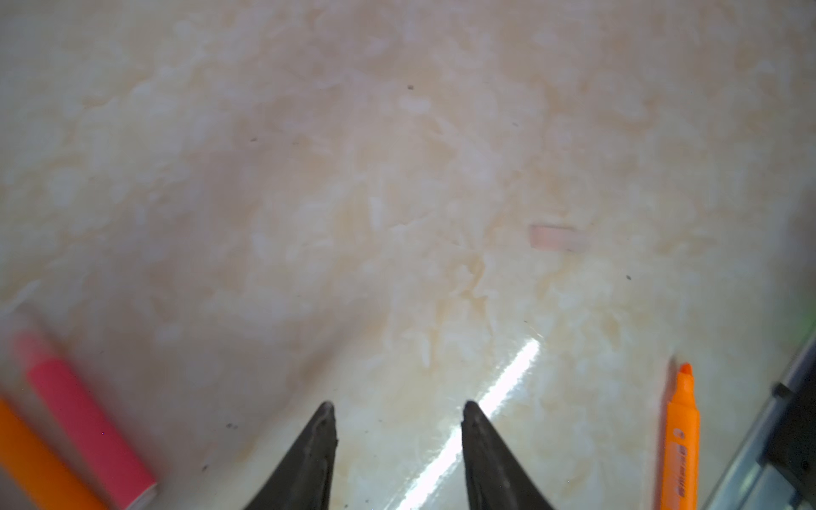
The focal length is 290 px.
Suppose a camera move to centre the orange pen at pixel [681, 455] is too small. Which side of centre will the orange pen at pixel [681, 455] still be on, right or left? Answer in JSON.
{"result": "right"}
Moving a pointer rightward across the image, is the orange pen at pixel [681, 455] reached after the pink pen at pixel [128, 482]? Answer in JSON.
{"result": "yes"}
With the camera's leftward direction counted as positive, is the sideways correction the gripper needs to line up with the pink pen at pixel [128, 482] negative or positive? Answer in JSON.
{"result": "positive"}
